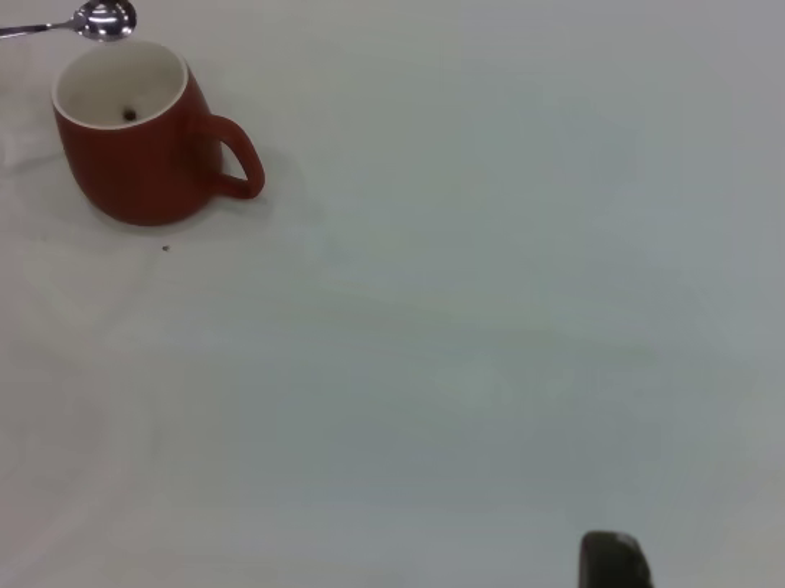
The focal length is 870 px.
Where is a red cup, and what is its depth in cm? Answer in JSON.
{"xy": [138, 152], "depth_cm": 52.1}
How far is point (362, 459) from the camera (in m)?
0.503
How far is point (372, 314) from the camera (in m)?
0.554
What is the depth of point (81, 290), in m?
0.560
